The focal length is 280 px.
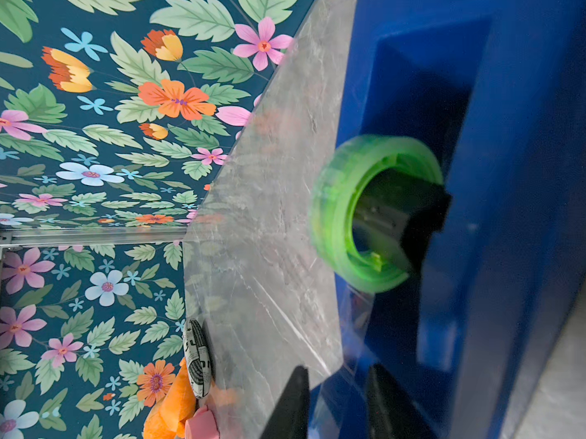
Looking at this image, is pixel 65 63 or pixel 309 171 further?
pixel 65 63

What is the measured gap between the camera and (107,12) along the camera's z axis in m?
0.263

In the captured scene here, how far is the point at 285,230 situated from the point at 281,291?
59 mm

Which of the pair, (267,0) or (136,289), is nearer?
(267,0)

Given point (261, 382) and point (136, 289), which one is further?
point (136, 289)

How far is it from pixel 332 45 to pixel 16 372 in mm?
928

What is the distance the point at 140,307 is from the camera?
84.3 centimetres

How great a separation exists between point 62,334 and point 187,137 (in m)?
0.633

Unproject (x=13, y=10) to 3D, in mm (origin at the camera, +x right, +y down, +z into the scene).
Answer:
(-225, -158, 260)

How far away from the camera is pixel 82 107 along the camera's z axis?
376mm

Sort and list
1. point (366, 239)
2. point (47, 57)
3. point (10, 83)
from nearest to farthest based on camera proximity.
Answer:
point (366, 239) → point (47, 57) → point (10, 83)

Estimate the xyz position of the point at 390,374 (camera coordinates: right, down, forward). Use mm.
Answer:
(31, 45, 83)

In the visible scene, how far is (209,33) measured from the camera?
283mm

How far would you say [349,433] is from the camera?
0.095 m

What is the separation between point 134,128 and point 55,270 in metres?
0.570

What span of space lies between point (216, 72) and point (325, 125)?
0.180 metres

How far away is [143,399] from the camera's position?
31.28 inches

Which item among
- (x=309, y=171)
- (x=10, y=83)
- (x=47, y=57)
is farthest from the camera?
(x=10, y=83)

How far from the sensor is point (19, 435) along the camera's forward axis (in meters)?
0.688

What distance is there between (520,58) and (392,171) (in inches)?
1.24

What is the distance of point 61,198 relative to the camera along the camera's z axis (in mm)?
609

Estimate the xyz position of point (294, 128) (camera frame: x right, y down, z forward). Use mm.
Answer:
(4, -79, 259)

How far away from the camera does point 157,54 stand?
0.306 metres
